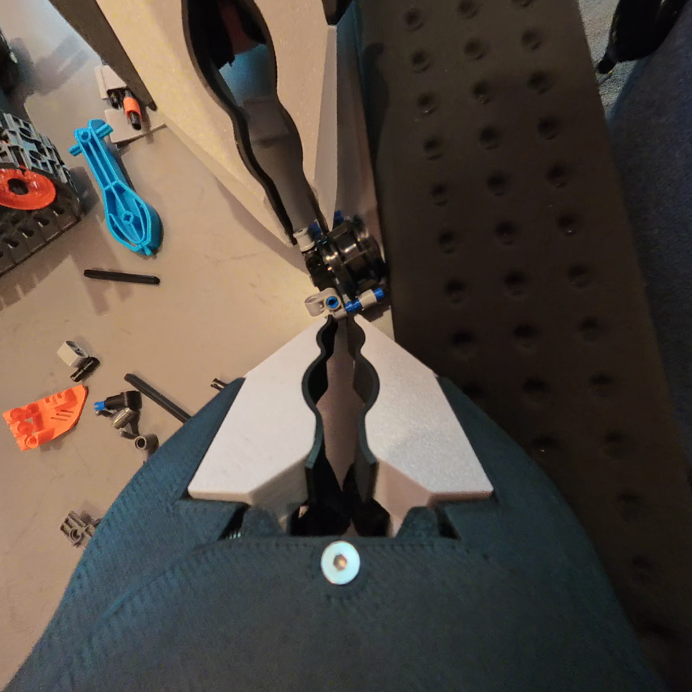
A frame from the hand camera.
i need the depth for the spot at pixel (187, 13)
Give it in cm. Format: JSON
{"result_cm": 9.4}

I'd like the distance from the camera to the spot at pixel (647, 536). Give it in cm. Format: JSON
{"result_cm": 10.9}

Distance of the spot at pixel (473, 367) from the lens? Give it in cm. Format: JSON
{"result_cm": 12.4}

